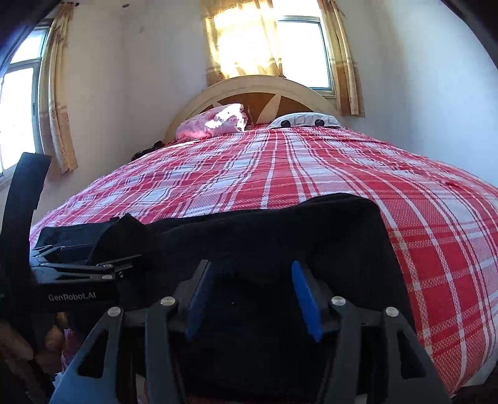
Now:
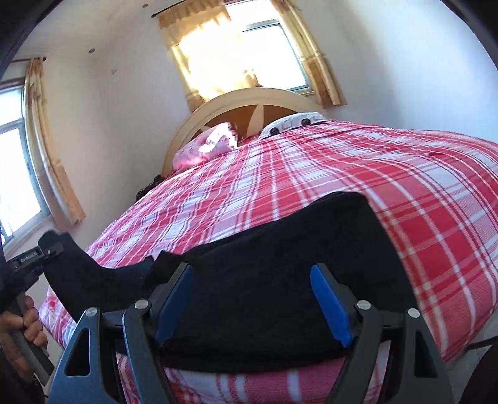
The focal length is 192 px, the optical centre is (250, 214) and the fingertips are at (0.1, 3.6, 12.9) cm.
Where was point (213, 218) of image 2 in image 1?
[195, 192]
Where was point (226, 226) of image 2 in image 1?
[206, 203]
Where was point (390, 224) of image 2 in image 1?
[398, 246]
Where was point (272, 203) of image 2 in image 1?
[264, 190]
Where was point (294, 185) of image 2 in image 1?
[293, 176]
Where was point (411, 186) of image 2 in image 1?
[426, 210]
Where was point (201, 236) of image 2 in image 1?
[176, 208]
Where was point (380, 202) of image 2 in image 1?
[390, 218]
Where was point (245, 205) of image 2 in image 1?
[233, 185]
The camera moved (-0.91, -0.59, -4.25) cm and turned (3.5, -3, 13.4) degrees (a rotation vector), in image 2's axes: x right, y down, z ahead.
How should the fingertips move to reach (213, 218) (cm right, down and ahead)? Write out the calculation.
In image 1: (195, 192)
Lens distortion: small
With the camera's turn undone = (195, 192) rotated by (-3.5, 3, -13.4) degrees = (204, 216)
Shift in x = 204 - 213 = -9 px, too small to triangulate
Estimated depth: about 37.4 cm
Right of the camera: about -7.4 cm
Down from the camera: about 0.9 cm
From the fingertips = (right, down, depth) - fingertips = (-7.4, 0.9, 37.4) - (0.1, 3.6, 12.9) = (-7.5, -2.7, 24.5) cm
Would closing now pinch that exact spot? no
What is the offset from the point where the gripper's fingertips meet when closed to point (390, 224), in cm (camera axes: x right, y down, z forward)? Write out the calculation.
In image 1: (398, 246)
Lens distortion: too large to triangulate
Estimated depth: about 15.7 cm
Right of the camera: about 14.1 cm
Down from the camera: about 1.1 cm
From the fingertips = (right, down, depth) - fingertips = (14.1, 1.1, 15.7) - (0.1, 3.6, 12.9) = (14.0, -2.5, 2.8) cm
Would closing now pinch that exact spot? no
